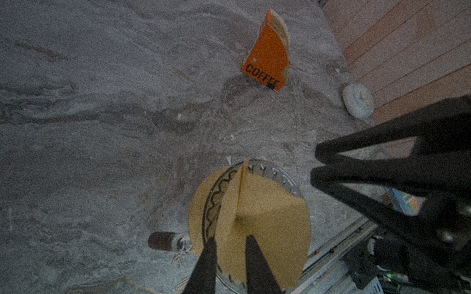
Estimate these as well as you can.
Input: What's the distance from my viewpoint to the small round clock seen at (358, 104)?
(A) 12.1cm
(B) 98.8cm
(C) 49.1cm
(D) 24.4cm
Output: C
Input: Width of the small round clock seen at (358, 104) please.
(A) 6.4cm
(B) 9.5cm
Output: B
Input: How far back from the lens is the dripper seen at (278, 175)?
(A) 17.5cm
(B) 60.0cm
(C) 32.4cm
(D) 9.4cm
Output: A
